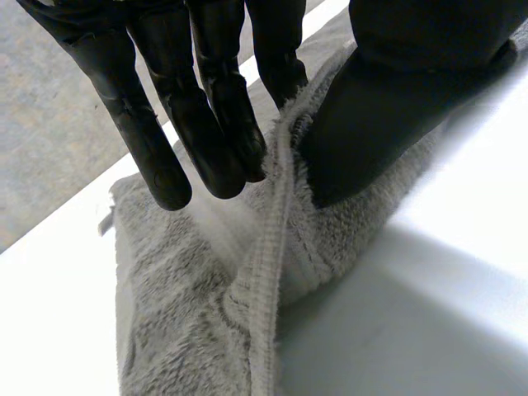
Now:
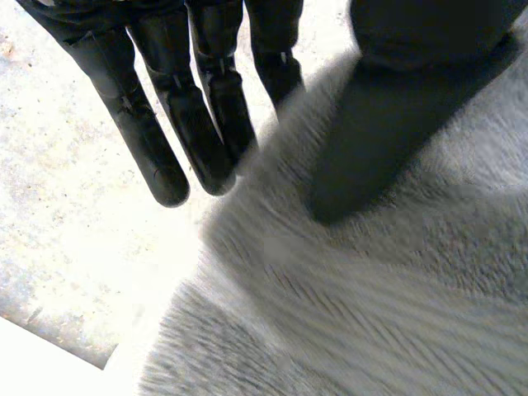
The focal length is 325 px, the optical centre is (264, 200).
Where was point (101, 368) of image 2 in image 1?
out of view
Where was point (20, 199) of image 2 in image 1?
out of view
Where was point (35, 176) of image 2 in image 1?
out of view
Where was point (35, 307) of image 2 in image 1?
out of view
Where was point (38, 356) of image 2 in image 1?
out of view
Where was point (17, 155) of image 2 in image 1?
out of view
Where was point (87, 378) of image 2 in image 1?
out of view
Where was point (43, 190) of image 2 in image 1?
out of view
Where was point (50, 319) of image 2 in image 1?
out of view
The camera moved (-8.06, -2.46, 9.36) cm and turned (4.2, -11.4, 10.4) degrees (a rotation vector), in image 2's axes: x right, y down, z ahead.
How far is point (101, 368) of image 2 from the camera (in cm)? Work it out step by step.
In image 1: out of view, so can't triangulate
Depth ≈ 53.9 cm
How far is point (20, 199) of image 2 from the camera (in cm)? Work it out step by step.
In image 1: out of view, so can't triangulate
Depth ≈ 48.5 cm
